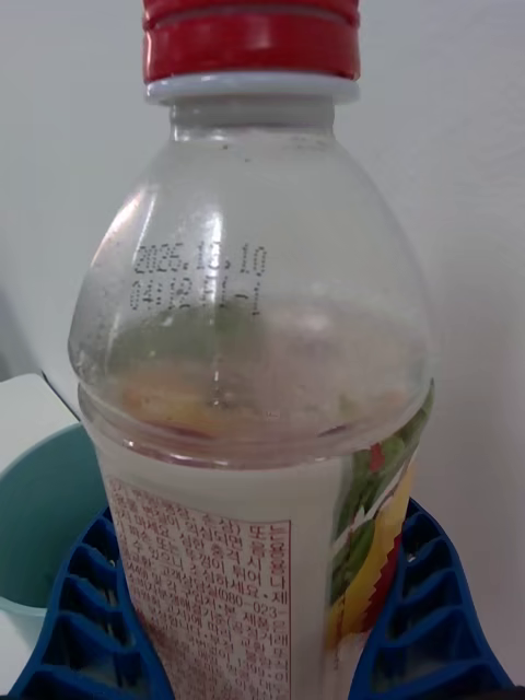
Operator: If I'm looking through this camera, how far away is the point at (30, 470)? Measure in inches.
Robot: 12.6
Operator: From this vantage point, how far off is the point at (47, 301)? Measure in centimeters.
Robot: 57.8
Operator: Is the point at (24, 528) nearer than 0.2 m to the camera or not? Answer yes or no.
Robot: No.
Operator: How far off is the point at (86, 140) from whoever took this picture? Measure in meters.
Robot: 0.312
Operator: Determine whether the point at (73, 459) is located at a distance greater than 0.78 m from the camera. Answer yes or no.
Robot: No.
